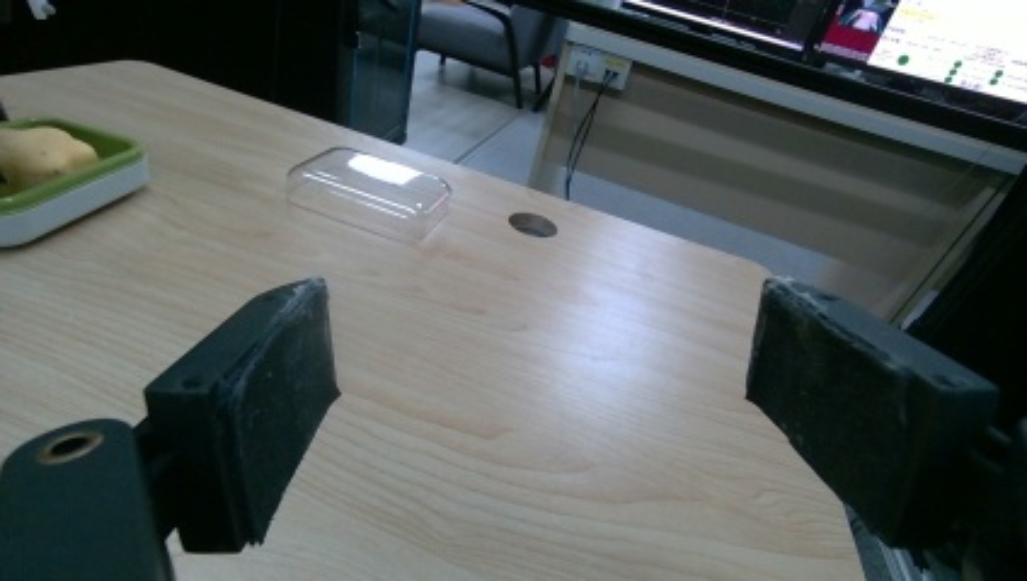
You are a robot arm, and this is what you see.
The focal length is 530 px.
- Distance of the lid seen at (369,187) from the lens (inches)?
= 18.2
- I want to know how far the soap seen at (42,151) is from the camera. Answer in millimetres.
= 363
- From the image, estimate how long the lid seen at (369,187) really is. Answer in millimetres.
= 138
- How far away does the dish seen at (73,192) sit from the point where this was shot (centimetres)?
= 34.9
